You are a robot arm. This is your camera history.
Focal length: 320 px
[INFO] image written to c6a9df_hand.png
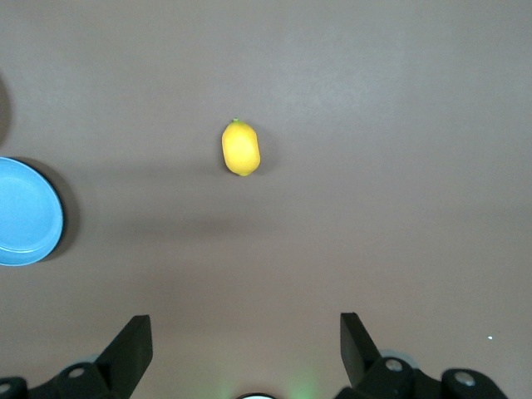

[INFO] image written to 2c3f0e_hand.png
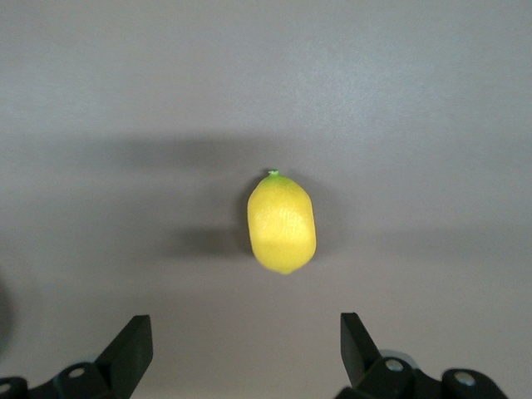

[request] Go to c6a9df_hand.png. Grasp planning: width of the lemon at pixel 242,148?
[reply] About 60 millimetres
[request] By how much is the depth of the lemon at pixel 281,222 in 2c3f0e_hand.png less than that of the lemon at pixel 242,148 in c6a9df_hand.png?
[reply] 236 millimetres
